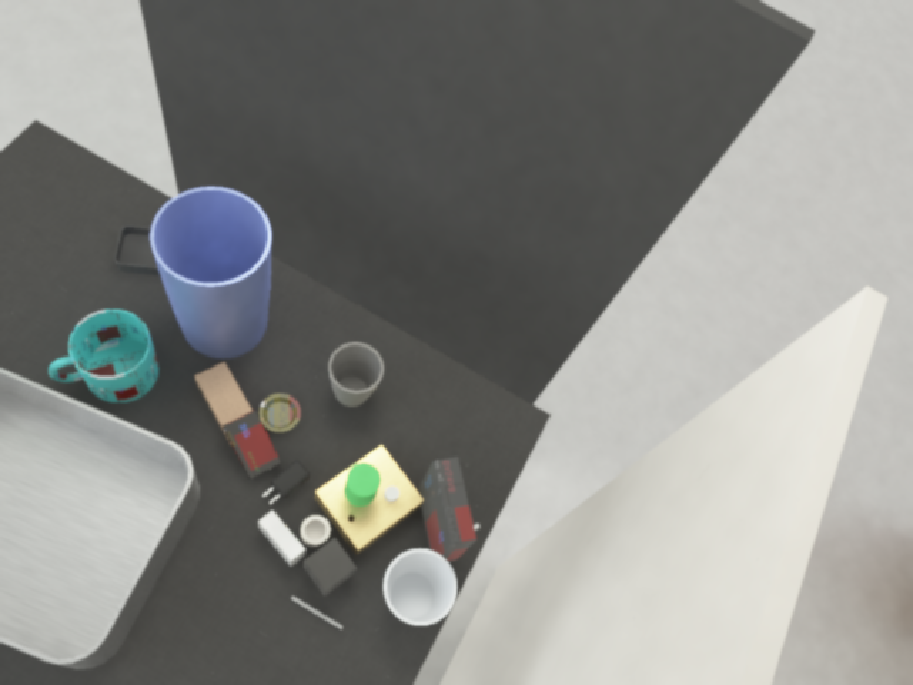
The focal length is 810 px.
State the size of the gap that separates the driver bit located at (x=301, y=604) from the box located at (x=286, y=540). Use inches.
1.4

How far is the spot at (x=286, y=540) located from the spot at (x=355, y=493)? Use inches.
4.2

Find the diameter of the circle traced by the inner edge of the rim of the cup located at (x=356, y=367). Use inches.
2.6

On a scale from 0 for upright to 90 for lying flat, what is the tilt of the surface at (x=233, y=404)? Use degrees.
90

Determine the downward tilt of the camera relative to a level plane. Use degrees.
63

